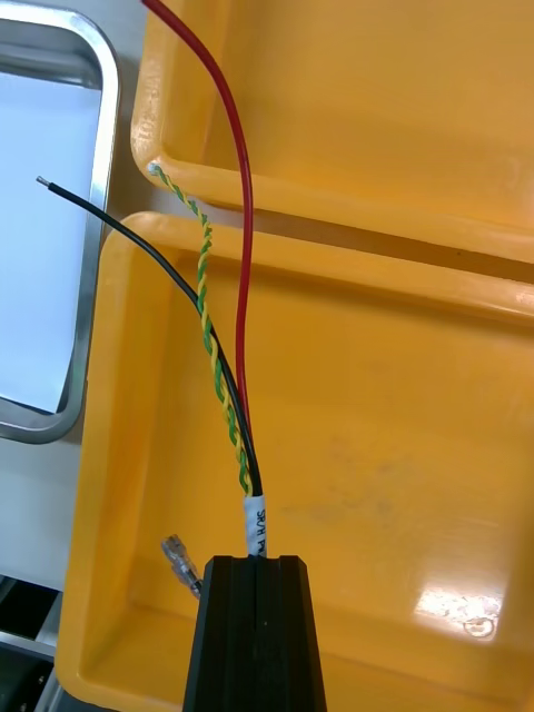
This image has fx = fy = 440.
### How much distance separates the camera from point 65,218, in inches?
That's 11.2 in.

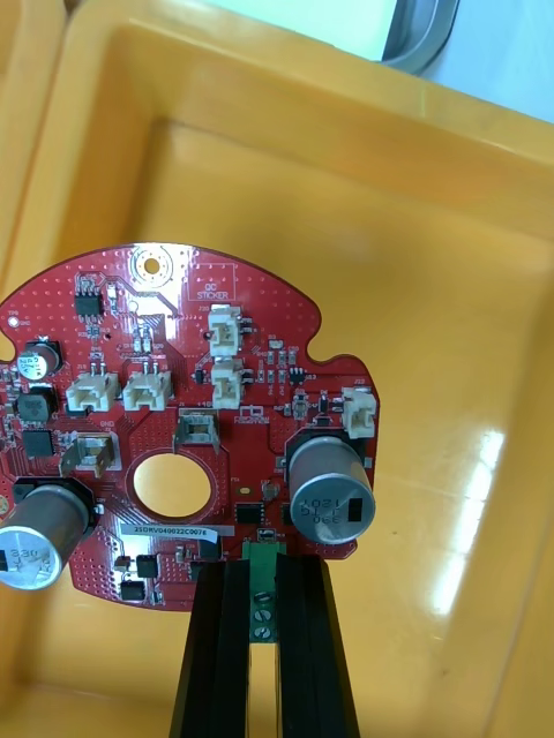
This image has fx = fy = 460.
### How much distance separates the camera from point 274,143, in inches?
That's 8.7 in.

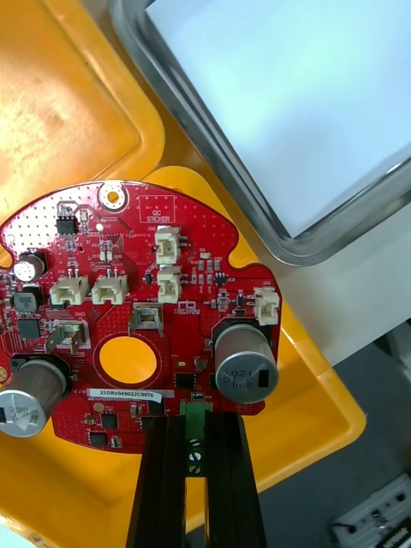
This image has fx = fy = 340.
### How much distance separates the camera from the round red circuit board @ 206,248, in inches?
That's 3.8 in.

